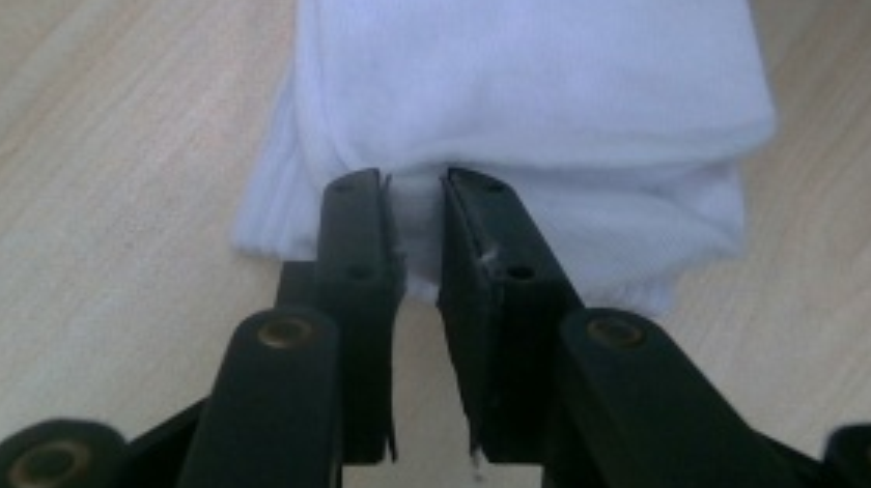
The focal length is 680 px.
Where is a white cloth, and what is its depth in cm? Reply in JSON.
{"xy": [524, 51], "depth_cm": 11.8}
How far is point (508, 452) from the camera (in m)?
0.072
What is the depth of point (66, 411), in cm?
12.7
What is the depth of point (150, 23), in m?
0.139
